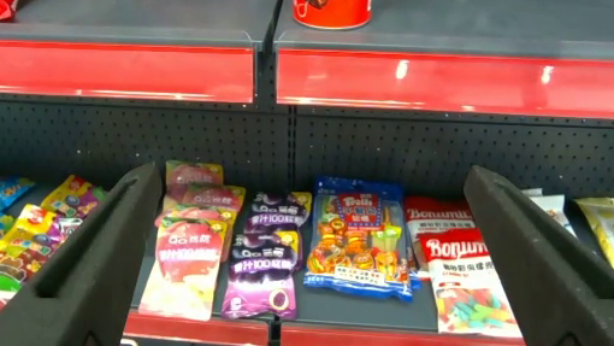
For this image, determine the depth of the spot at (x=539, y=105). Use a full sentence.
Looking through the camera, the spot at (x=539, y=105) is about 29.0 centimetres away.
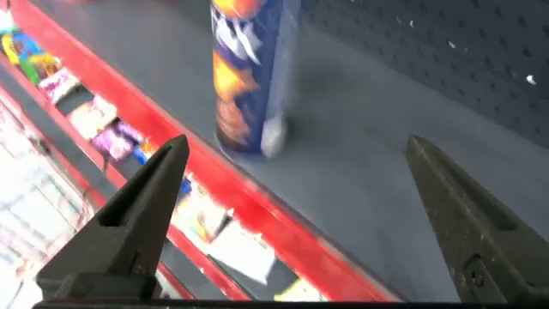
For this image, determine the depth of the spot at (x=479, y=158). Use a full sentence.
Looking through the camera, the spot at (x=479, y=158) is about 32.5 centimetres away.
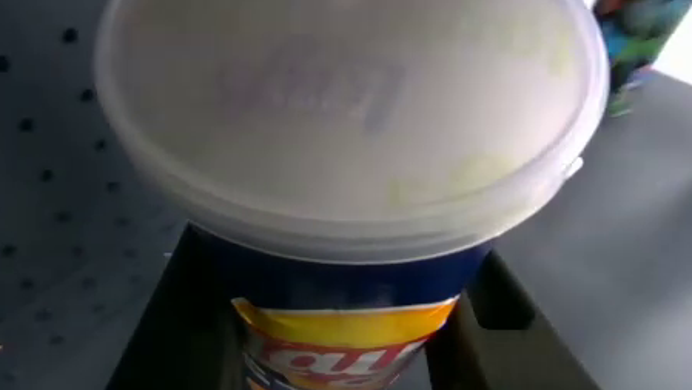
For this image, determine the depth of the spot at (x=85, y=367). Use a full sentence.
Looking through the camera, the spot at (x=85, y=367) is about 24.4 centimetres away.
